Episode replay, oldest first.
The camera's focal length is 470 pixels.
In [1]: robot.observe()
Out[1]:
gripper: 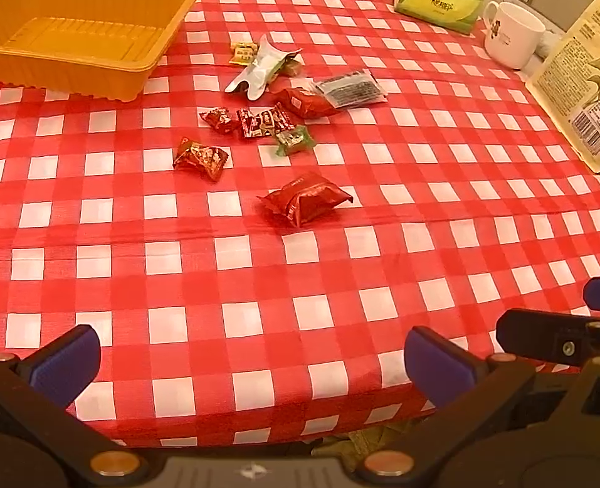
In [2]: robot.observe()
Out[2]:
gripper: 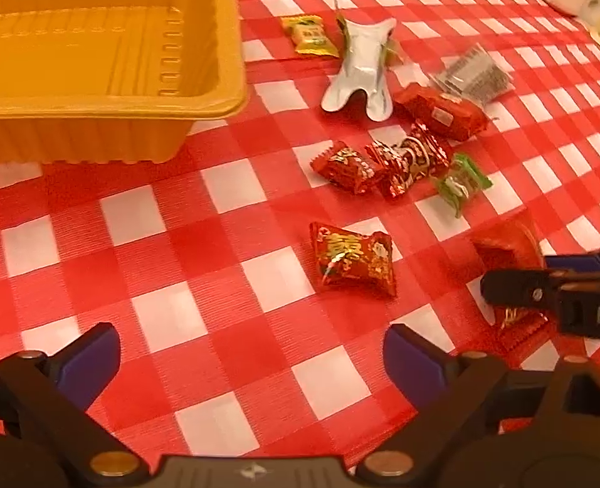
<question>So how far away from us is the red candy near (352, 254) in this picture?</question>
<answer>About 22 cm.</answer>
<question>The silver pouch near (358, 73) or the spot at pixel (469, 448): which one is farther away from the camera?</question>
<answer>Looks like the silver pouch near (358, 73).</answer>
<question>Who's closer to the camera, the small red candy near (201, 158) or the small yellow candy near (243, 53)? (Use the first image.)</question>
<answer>the small red candy</answer>
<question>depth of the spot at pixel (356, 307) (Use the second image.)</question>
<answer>About 23 cm from the camera.</answer>
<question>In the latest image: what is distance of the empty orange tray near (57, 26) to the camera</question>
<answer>The depth is 28 cm.</answer>
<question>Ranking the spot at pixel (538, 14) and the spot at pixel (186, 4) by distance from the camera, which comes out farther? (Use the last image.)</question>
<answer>Looks like the spot at pixel (538, 14).</answer>
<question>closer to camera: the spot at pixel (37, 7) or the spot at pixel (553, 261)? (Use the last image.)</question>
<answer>That's the spot at pixel (553, 261).</answer>
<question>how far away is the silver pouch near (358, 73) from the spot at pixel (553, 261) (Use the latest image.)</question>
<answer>Roughly 16 cm.</answer>
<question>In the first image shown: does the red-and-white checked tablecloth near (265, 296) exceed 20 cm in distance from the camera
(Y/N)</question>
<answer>Y.</answer>
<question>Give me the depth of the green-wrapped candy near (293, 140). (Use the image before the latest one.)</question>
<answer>Roughly 44 cm.</answer>
